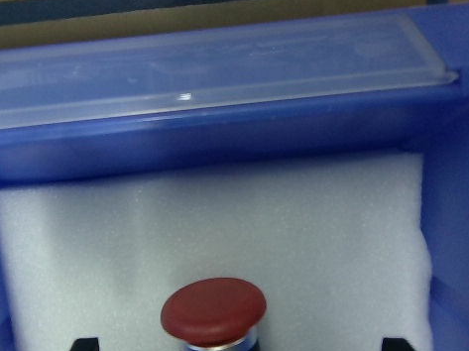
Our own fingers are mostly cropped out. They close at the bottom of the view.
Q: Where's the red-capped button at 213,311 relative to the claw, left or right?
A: Left
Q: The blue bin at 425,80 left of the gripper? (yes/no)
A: No
